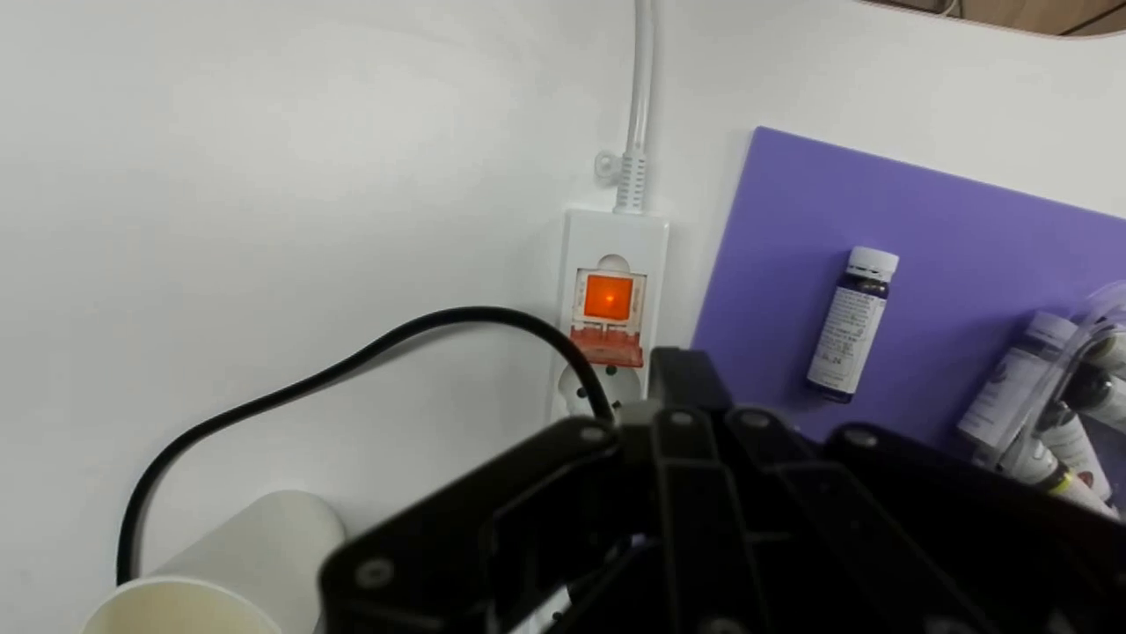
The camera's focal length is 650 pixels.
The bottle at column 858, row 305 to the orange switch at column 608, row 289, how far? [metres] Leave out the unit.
0.126
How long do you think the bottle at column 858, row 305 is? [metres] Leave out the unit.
0.078
